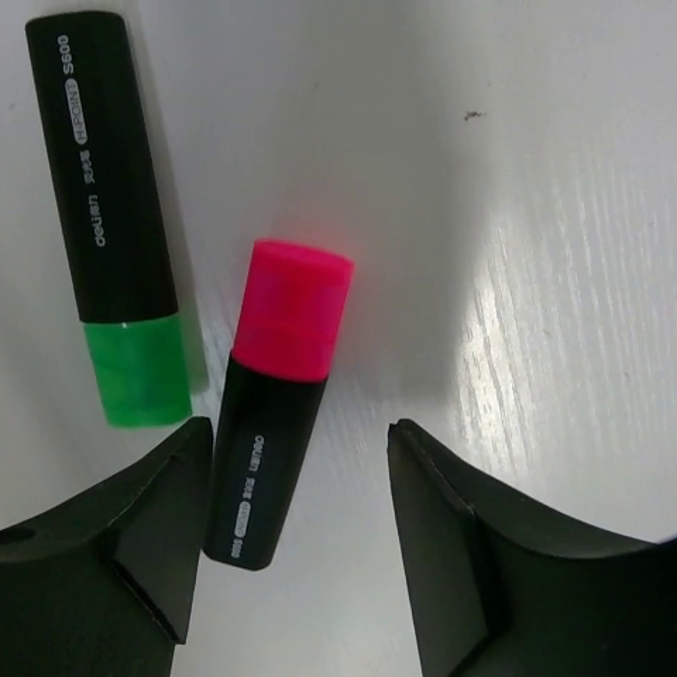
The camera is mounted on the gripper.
If this photo were flipped top-to-bottom, which side of the green-capped black highlighter @ column 88, row 88 would the pink-capped highlighter @ column 296, row 285 be on: left or right?
[a] left [b] right
[b] right
Interpolating halfway from the green-capped black highlighter @ column 88, row 88 toward the pink-capped highlighter @ column 296, row 285, is the new point to the right or left of where you started?
[a] right [b] left
[a] right
In a Cartesian frame with y pointing up over the image, would subtracting the y of the pink-capped highlighter @ column 296, row 285 from the y of the green-capped black highlighter @ column 88, row 88 give a negative or positive number?
[a] negative [b] positive
[b] positive
